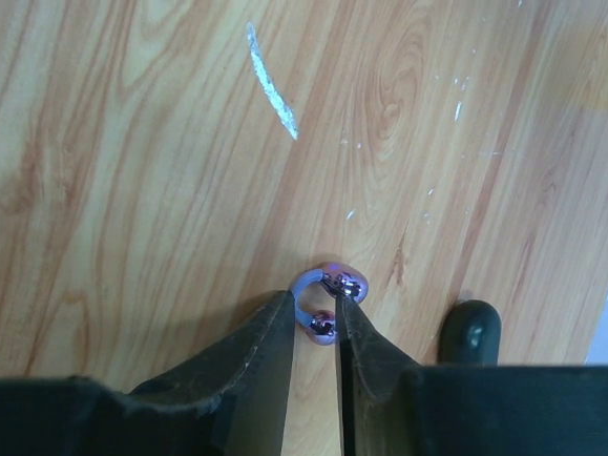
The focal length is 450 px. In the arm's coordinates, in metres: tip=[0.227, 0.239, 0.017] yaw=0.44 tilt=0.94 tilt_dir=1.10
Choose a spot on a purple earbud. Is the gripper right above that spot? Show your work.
Purple earbud: at (338, 277)
Where the gripper would land: (295, 296)
Gap right in the image ≈ 0.017 m
Gap up in the image ≈ 0.003 m
Image right, in the arm's axes = (cos(yaw), sin(yaw)) = (cos(0.44), sin(0.44)) = (0.905, 0.426)
Image up, in the arm's axes = (-sin(yaw), cos(yaw)) = (-0.426, 0.905)
Move = gap right * image right + gap up * image up = 0.017 * (0.905, 0.426) + 0.003 * (-0.426, 0.905) = (0.014, 0.010) m
Target = tip + move = (0.227, 0.239) + (0.014, 0.010) = (0.241, 0.249) m
Distance to move = sqrt(0.014^2 + 0.010^2) = 0.017 m
Lined up (within 0.02 m)? 0.017 < 0.02, so yes
